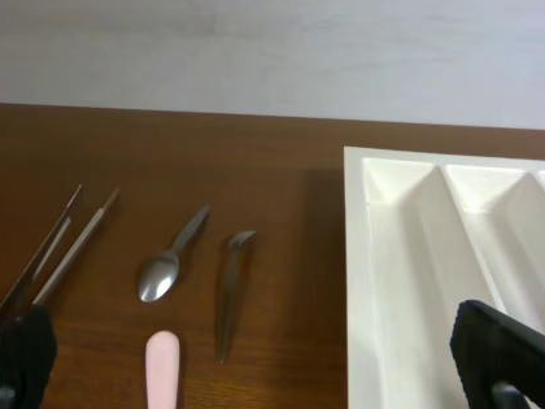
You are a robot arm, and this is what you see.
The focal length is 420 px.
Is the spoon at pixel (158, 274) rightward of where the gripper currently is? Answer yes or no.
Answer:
No
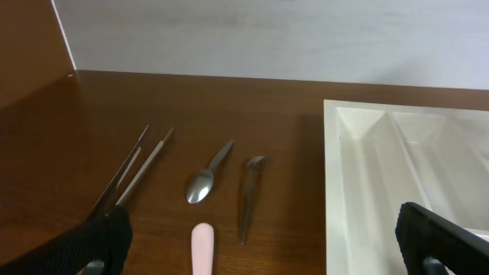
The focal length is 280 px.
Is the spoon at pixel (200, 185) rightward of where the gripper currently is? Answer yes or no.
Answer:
No
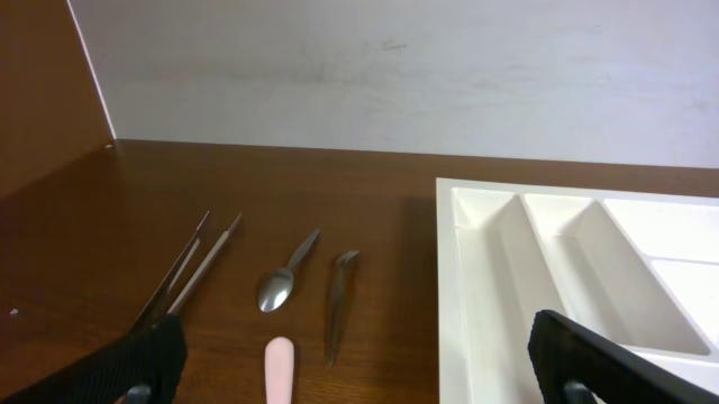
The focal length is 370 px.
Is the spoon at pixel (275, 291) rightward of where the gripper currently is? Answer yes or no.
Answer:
No
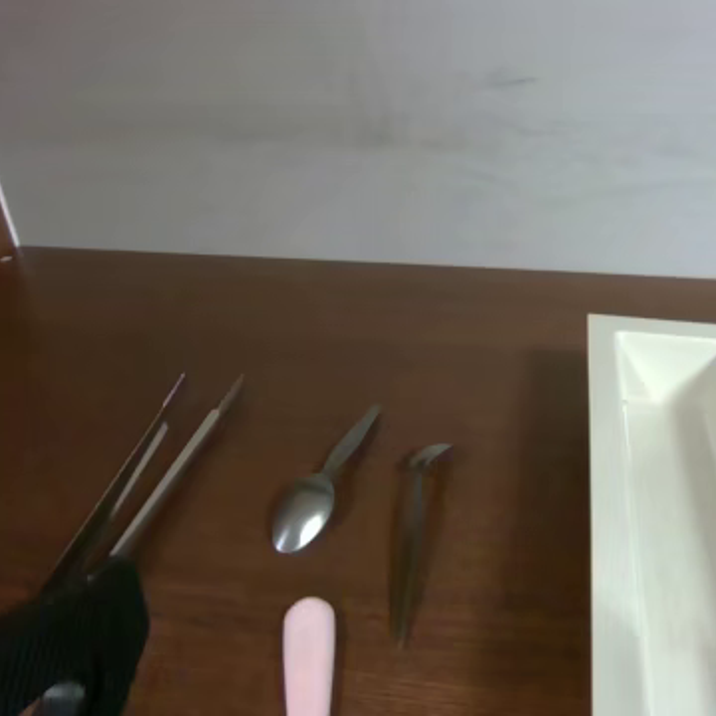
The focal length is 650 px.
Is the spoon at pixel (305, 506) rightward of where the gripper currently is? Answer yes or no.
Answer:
No
